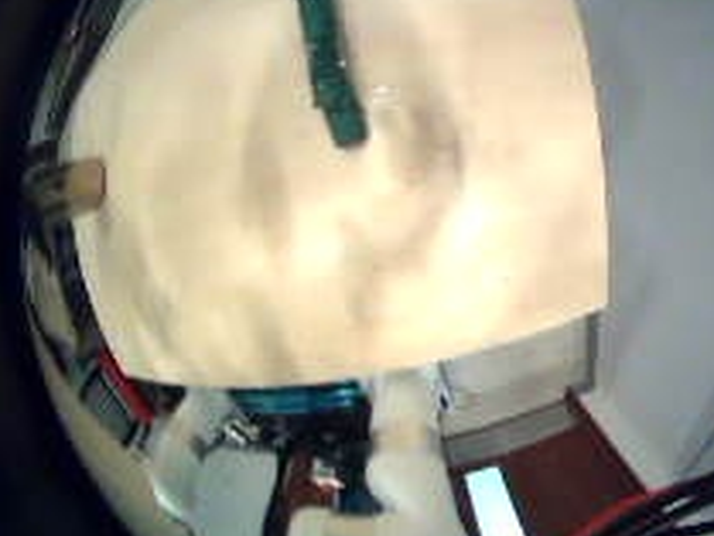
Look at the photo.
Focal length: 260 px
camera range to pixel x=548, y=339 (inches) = 43
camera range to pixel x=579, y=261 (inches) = 10
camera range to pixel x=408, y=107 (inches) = 10
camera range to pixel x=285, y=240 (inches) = 13
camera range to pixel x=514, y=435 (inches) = 50
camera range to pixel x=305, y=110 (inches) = 11
